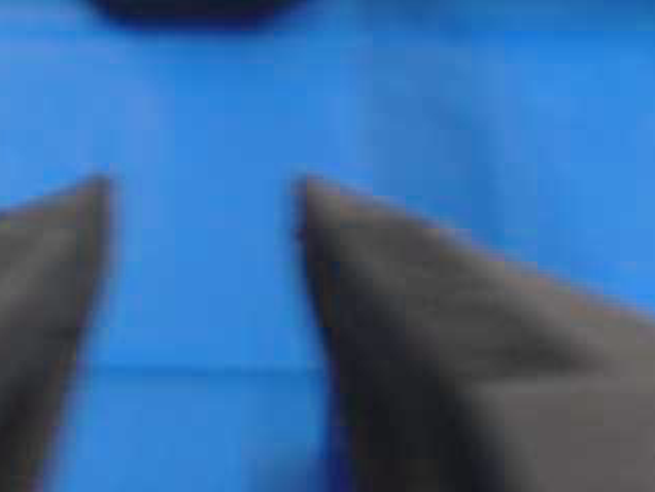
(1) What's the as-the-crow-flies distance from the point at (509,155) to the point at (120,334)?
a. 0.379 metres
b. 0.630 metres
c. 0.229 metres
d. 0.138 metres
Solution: c
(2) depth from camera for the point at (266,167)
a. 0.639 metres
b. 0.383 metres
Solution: a
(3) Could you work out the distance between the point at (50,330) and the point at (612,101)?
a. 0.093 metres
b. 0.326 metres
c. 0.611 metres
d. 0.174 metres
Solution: c
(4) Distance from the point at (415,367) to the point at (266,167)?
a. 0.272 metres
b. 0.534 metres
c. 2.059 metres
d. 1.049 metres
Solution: b
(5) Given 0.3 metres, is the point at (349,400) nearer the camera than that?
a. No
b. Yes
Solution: b
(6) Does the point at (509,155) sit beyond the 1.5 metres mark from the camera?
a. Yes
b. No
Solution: b
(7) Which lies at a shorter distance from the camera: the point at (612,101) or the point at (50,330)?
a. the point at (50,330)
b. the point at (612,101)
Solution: a
